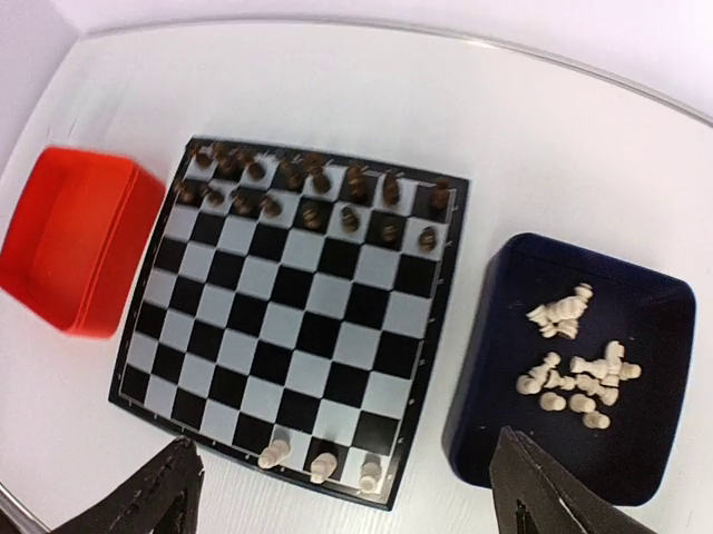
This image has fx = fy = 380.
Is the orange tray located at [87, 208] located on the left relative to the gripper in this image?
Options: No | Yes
Yes
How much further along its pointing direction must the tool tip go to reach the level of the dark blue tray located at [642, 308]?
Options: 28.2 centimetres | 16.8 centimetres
16.8 centimetres
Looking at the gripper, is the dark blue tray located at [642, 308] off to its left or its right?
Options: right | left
right
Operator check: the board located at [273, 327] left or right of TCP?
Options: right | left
left
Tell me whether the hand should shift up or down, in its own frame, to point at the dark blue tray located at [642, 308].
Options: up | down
down
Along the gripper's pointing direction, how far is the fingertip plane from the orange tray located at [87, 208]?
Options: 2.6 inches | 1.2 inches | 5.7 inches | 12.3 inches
12.3 inches
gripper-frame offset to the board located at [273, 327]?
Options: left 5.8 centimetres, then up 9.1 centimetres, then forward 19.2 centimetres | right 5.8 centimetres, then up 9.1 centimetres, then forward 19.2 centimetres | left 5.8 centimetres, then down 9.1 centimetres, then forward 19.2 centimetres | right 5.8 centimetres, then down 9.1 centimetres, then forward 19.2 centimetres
left 5.8 centimetres, then down 9.1 centimetres, then forward 19.2 centimetres
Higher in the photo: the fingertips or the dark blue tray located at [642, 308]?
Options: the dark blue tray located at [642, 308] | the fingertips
the dark blue tray located at [642, 308]
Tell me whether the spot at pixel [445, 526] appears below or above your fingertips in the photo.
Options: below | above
below
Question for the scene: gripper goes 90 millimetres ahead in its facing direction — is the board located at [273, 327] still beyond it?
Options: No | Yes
Yes
